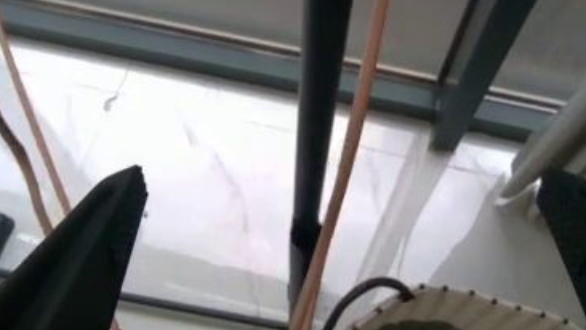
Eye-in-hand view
- is point column 556, row 269 further away than 2 feet from cam
(Y/N)
- Y
- is point column 437, row 271 further away than 2 feet from cam
(Y/N)
- Y
- is point column 221, row 173 further away than 6 feet from cam
(Y/N)
- N
- is point column 338, row 257 further away than 2 feet from cam
(Y/N)
- Y
- is point column 386, row 103 further away than 8 feet from cam
(Y/N)
- N
